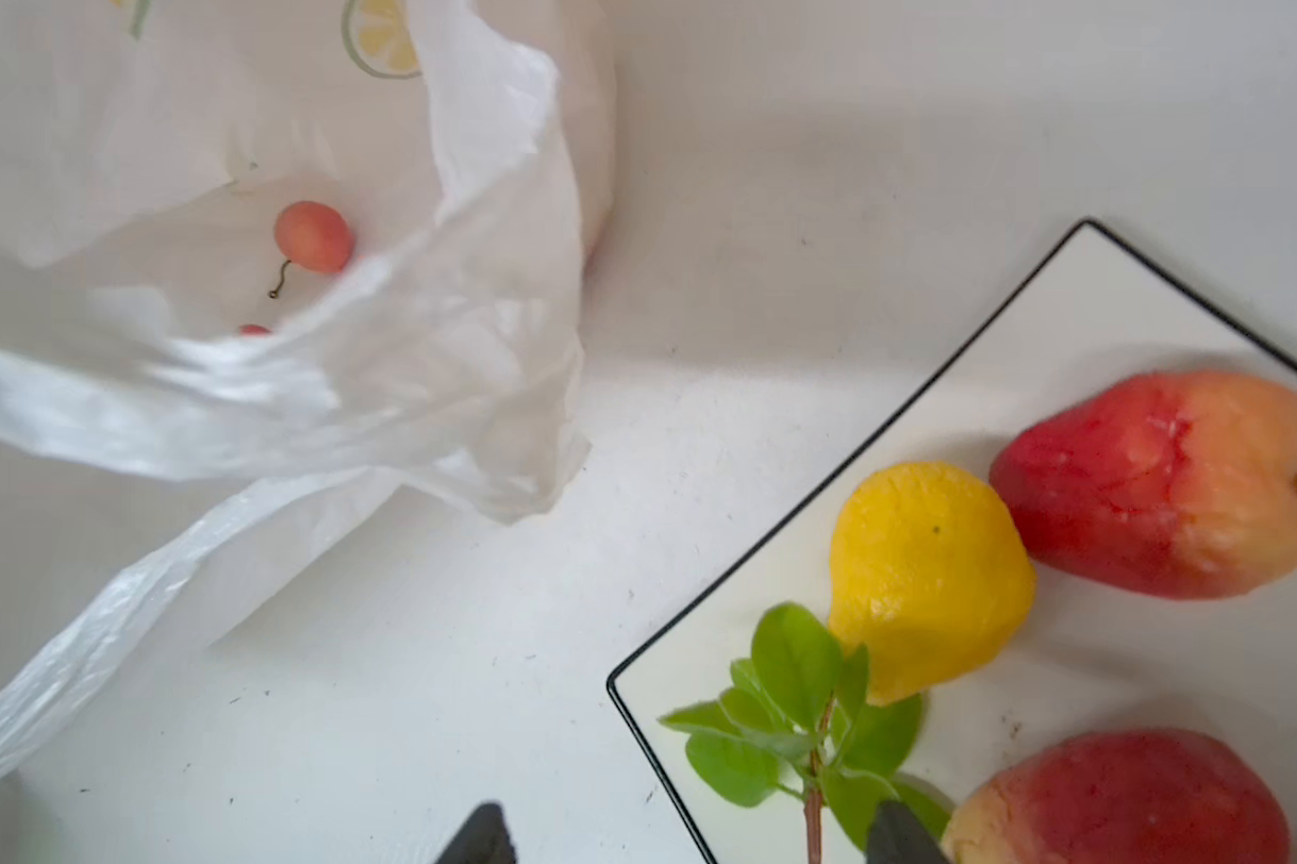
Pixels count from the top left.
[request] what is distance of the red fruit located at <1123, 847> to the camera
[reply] 0.153 m
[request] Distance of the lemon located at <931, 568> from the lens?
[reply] 0.179 m
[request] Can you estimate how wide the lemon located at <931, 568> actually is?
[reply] 0.051 m
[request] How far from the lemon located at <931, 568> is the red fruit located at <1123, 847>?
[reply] 0.066 m
